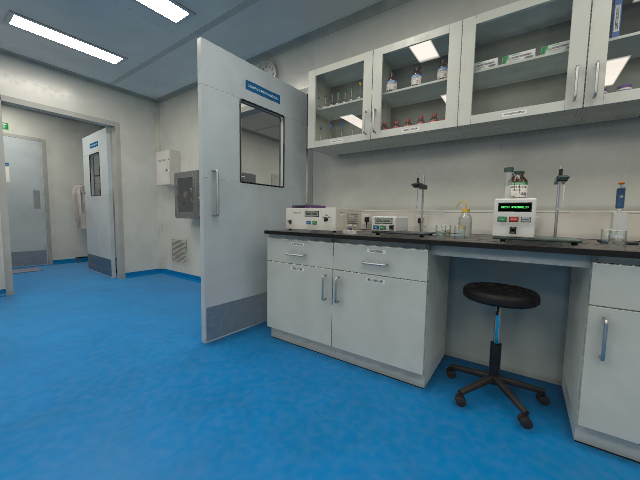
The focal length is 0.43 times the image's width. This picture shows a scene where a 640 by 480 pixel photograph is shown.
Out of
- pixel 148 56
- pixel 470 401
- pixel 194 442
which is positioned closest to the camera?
pixel 194 442

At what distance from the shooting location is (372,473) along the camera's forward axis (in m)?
1.031

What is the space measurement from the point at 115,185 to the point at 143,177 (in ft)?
1.209

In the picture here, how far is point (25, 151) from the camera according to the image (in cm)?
465.0

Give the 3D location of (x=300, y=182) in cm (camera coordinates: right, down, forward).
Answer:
(-18.2, -53.6, 271.4)

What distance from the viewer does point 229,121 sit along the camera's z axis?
206.7cm

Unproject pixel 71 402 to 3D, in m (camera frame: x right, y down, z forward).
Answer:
(-1.183, 0.774, 1.388)

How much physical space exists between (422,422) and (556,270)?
1082 millimetres

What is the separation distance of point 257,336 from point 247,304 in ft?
0.870

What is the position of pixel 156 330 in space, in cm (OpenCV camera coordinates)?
(-126.8, 70.2, 226.0)

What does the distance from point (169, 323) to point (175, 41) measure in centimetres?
262.3

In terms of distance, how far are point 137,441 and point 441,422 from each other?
50.08 inches

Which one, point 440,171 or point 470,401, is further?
point 440,171

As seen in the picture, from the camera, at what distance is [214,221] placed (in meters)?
2.021

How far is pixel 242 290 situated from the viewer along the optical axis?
7.388 feet

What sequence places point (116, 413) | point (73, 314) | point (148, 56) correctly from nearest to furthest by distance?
point (116, 413) < point (73, 314) < point (148, 56)

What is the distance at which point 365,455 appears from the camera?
1108 millimetres

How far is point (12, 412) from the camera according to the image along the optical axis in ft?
4.303

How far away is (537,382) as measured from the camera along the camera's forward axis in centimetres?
162.7

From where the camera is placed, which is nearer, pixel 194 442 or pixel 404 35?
pixel 194 442

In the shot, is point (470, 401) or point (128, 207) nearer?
point (470, 401)

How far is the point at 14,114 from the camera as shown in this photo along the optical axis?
4535 mm

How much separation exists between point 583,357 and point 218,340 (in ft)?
6.643
